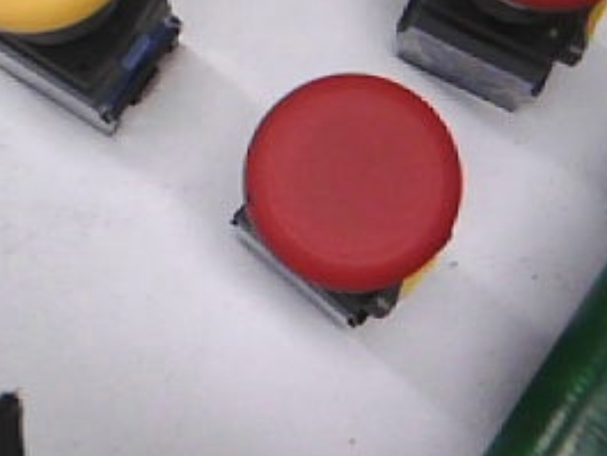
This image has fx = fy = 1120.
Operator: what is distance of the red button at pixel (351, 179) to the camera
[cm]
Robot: ~19cm
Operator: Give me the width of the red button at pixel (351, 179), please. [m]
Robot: ~0.04m
